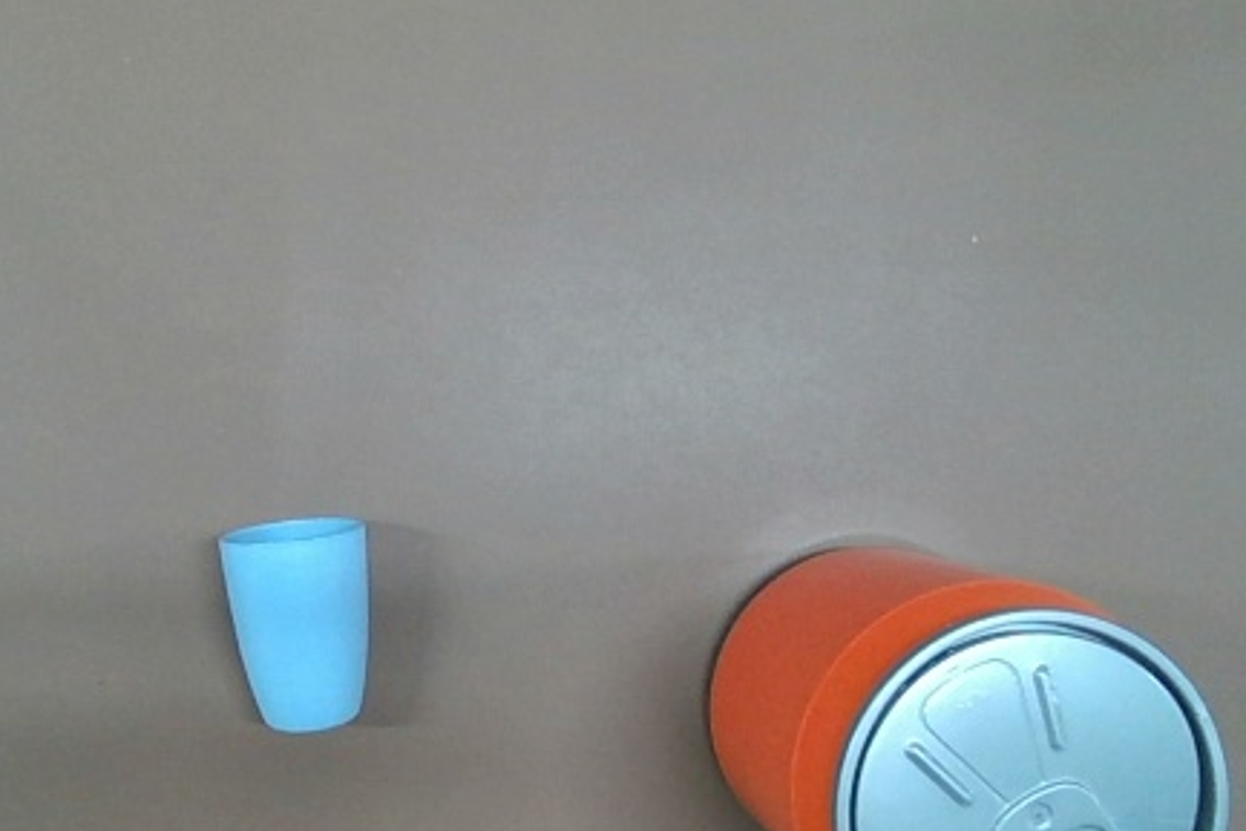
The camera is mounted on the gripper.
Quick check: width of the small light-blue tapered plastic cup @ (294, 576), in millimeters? Around 70 mm
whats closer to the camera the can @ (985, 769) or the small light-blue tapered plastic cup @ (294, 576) The can
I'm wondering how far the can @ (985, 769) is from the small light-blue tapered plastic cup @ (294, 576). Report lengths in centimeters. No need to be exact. Around 34 cm
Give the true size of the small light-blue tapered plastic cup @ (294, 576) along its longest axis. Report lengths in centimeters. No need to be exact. Around 12 cm
